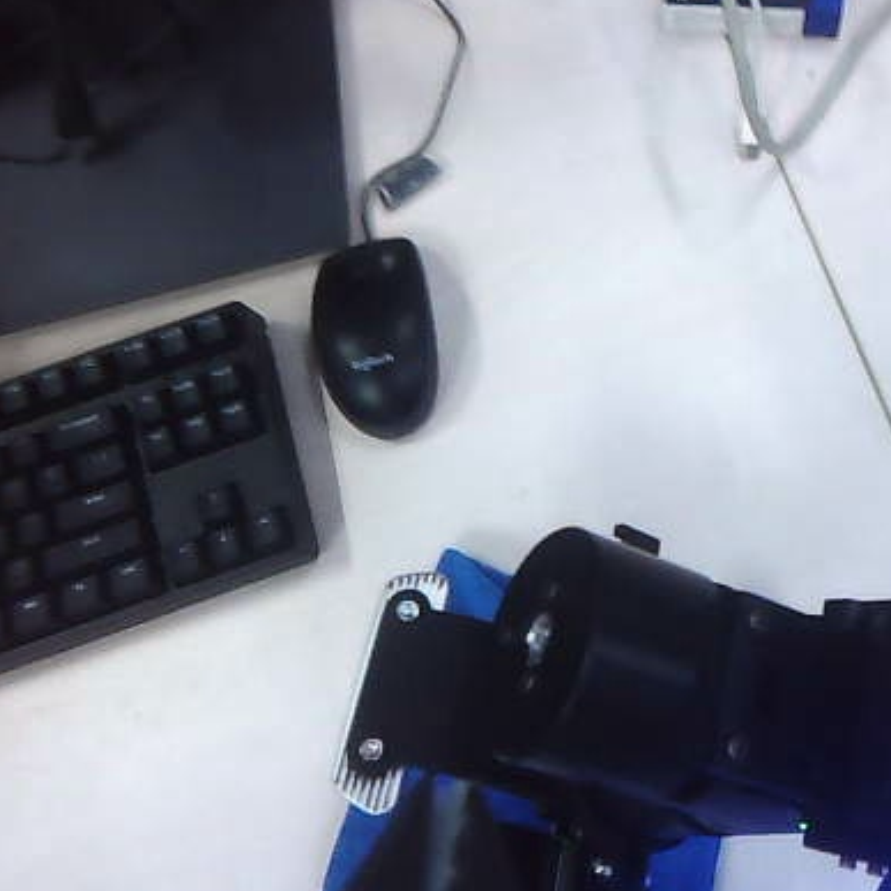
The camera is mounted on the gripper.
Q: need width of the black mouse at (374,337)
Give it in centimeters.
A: 6 cm
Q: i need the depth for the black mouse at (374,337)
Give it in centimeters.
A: 51 cm
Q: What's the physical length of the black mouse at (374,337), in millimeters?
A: 104 mm
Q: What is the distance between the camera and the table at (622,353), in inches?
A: 21 in
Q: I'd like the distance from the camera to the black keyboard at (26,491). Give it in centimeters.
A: 51 cm
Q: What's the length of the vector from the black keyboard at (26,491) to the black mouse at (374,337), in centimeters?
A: 18 cm
